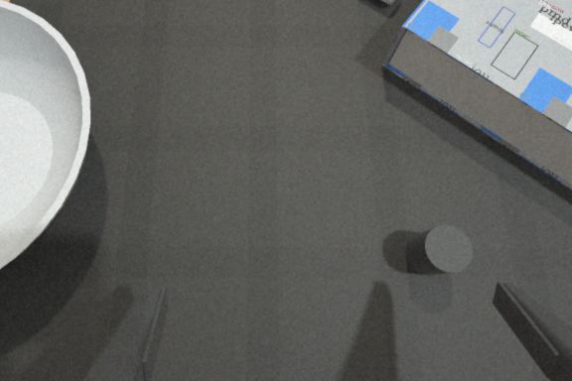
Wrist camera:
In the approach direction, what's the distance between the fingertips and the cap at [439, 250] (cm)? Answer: Roughly 3.0 cm.
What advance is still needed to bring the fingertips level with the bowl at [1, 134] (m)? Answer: Roughly 0.084 m.
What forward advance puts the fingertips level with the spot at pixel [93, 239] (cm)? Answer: Roughly 5.5 cm.
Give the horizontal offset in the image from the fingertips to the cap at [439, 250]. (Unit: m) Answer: 0.046 m right.
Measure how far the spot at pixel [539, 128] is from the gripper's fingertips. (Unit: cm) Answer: Roughly 11.9 cm.
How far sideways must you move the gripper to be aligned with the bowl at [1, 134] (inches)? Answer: 5.5 in left.
